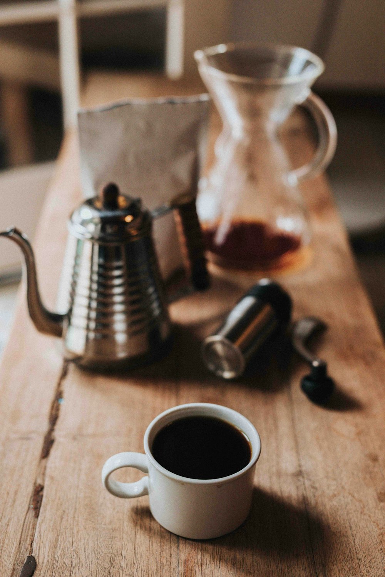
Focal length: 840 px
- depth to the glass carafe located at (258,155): 908 mm
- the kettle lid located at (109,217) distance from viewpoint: 703 mm
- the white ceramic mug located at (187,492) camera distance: 600 mm
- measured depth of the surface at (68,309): 745 mm
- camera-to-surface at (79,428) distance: 712 mm
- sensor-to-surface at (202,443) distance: 633 mm
